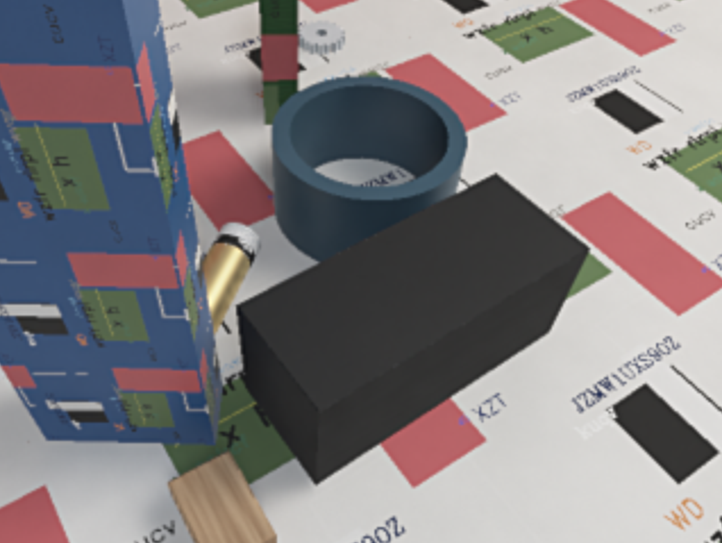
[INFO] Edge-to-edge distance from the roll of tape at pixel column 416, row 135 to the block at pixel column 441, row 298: 15 millimetres
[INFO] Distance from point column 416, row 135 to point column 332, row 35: 136 millimetres
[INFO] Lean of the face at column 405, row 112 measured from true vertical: 0°
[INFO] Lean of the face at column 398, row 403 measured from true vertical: 0°
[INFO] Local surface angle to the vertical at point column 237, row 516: 90°
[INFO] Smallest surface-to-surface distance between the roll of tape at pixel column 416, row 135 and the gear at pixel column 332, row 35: 95 millimetres
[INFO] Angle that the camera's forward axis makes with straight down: 41°
